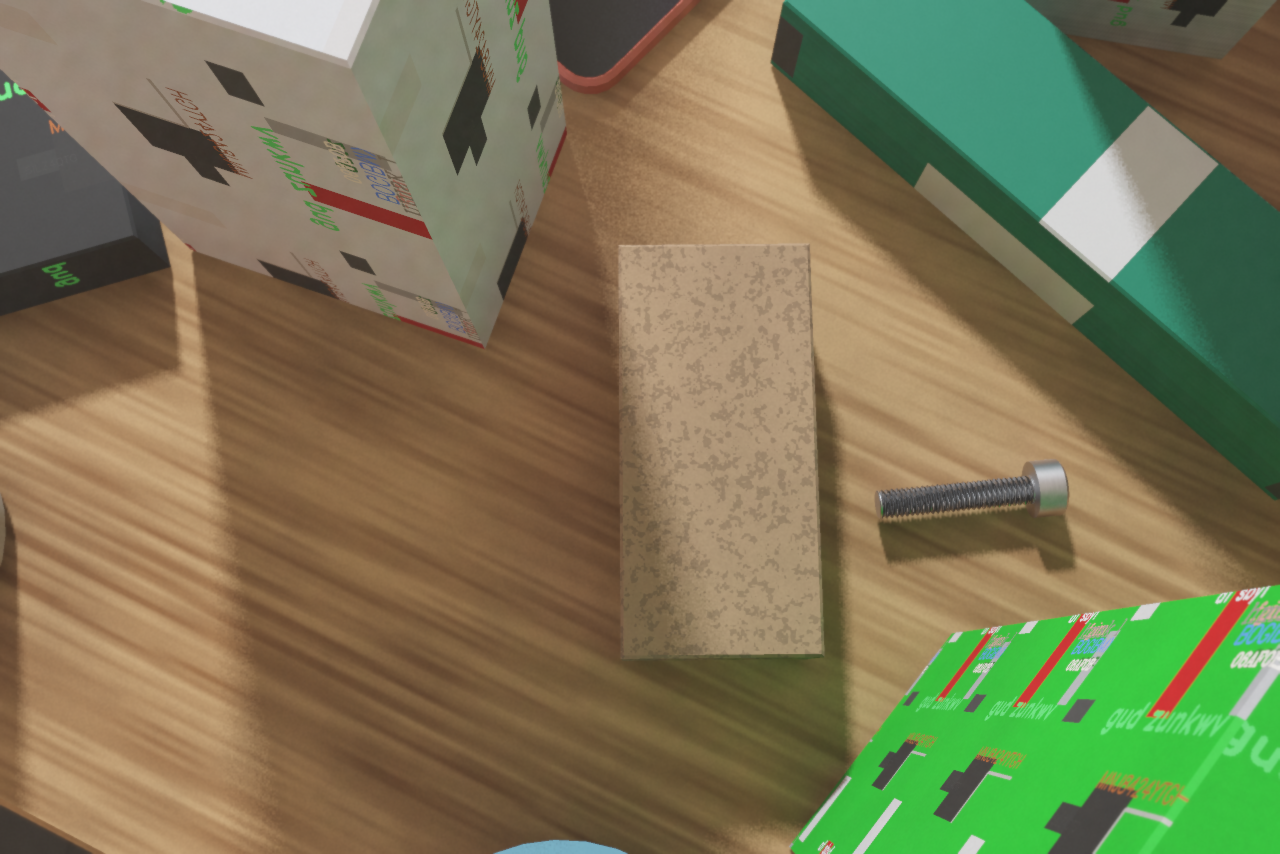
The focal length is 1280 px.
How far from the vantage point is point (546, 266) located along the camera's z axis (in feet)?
1.190

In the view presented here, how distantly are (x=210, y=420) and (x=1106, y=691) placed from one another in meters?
0.251

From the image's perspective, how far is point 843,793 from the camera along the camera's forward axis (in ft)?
1.043

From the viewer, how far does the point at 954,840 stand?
0.211 meters

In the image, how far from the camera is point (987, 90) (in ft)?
1.097

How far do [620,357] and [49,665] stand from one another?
174mm

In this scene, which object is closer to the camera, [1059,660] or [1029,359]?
[1059,660]

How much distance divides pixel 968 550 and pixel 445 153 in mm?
180

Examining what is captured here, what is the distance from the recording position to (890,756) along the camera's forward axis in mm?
300

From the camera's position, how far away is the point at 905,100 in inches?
13.14

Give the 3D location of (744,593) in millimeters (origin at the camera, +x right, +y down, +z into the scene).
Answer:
(25, 40, 310)

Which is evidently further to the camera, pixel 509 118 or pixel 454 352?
pixel 454 352

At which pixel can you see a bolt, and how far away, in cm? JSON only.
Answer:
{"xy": [1027, 489], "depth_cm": 33.9}

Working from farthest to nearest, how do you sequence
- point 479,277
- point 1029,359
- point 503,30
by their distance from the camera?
point 1029,359 > point 479,277 > point 503,30

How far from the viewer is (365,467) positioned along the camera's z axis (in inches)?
13.84

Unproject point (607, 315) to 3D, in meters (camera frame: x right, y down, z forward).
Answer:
(-0.009, -0.031, 0.360)

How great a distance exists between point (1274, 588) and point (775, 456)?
6.23 inches

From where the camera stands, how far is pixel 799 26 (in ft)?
1.126
